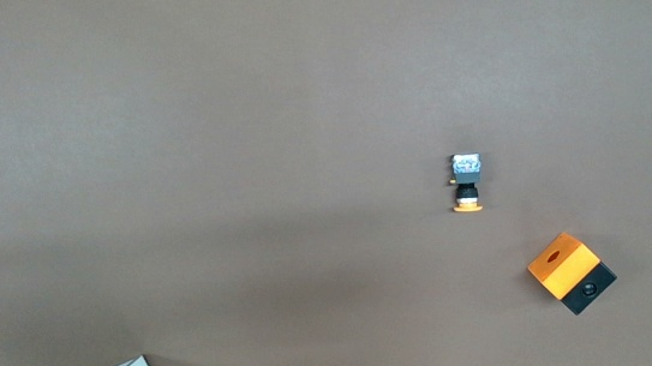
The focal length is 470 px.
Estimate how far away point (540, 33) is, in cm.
60.5
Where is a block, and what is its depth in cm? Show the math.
Position in the image: (567, 268)
Opposite edges: (546, 247), (596, 297)
Size in pixels = sqrt((596 - 546)^2 + (297 - 247)^2) = 71 px
Physical size: about 9.0 cm
Distance = focal length * physical size / size in pixels = 470 * 9.0 / 71 = 59.6 cm
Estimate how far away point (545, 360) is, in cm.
68.2
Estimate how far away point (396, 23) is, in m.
0.61
